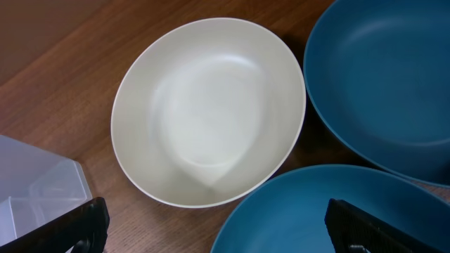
**From the camera's view, does the gripper sit left or right of the blue plate near (x=377, y=59)?**
left

**Is the gripper positioned left of the white bowl near (x=209, y=102)? Yes or no?**
no

**Determine whether a 400 mm forward translation of the gripper leaves the fingertips short of the point level with the white bowl near (x=209, y=102). Yes or no?**
no

**Vertically in the image, from the white bowl near (x=209, y=102) to the blue plate near (x=377, y=59): up or down?**
up

